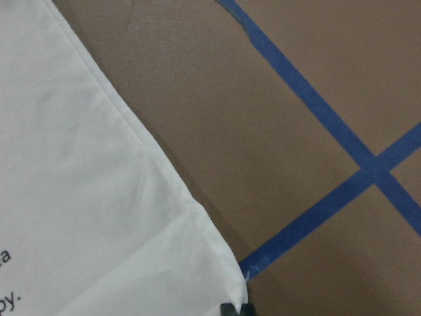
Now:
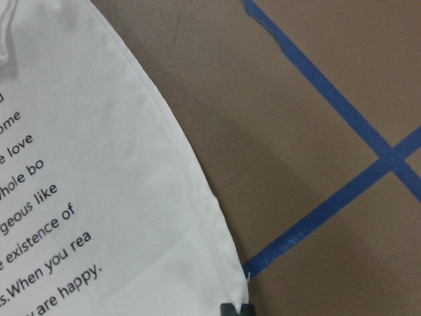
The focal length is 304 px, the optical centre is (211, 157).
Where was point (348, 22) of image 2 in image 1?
[327, 12]
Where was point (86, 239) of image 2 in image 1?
[5, 260]
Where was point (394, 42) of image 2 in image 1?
[378, 35]
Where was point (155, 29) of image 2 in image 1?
[106, 12]
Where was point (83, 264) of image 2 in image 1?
[0, 291]
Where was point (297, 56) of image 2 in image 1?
[268, 48]
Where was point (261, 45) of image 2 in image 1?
[227, 33]
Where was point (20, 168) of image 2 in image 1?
out of view
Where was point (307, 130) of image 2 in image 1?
[277, 133]
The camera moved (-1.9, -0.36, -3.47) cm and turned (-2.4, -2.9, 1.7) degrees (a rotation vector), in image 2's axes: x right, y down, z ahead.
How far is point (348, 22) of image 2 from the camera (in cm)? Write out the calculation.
In image 1: (327, 12)
Lens distortion: small
Corrected for the turn = (327, 12) rotated by (2.4, 2.9, -1.7) degrees = (343, -11)
Disparity in y = -11 - 22 = -33 px
Pixels from centre = -11 - 157 = -168 px
Depth = (focal length * move down - pixels from centre * move ahead) / disparity = (304 * (-0.36) - (-168) * (-3.47)) / (-33) = (-109.44 - 582.96) / (-33) = -692.4 / (-33) = 21.0 cm
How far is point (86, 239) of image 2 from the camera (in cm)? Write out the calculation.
In image 1: (5, 260)
Lens distortion: small
Corrected for the turn = (5, 260) rotated by (2.4, 2.9, -1.7) degrees = (32, 249)
Disparity in x = 32 - 86 = -54 px
Pixels from centre = 32 - 211 = -179 px
Depth = (focal length * move right - pixels from centre * move ahead) / disparity = (304 * (-1.9) - (-179) * (-3.47)) / (-54) = (-577.6 - 621.13) / (-54) = -1198.73 / (-54) = 22.2 cm
